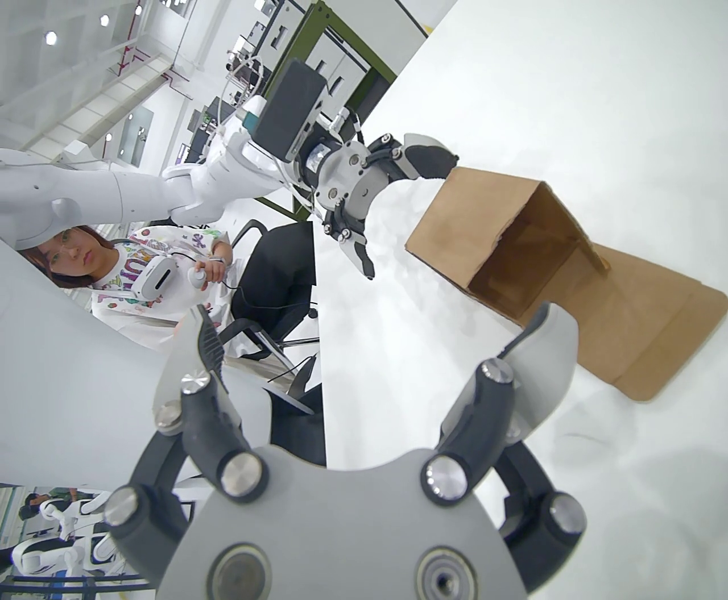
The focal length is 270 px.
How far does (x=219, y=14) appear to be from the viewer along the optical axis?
14.602ft

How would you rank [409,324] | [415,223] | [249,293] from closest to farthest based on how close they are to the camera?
1. [409,324]
2. [415,223]
3. [249,293]

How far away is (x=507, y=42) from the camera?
321mm

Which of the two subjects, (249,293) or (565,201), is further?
(249,293)

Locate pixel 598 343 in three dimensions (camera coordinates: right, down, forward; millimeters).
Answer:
(167, 40, 176)

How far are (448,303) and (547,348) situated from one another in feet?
0.70

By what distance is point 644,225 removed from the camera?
0.576 ft

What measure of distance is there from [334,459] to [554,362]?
36.0 cm

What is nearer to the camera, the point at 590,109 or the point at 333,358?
the point at 590,109

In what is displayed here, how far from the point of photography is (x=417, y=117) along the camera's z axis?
43.4 centimetres

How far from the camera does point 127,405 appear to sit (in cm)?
34.7

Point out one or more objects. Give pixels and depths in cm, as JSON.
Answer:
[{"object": "black chair", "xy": [241, 326], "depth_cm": 80.2}]

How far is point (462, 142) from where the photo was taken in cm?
34.0

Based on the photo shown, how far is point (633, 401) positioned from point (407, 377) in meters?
0.19

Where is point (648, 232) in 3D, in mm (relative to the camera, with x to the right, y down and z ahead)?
(204, -37, 173)

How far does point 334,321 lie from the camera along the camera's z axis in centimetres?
45.9

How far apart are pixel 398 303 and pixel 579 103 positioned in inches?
10.75

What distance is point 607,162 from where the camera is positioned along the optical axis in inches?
8.09
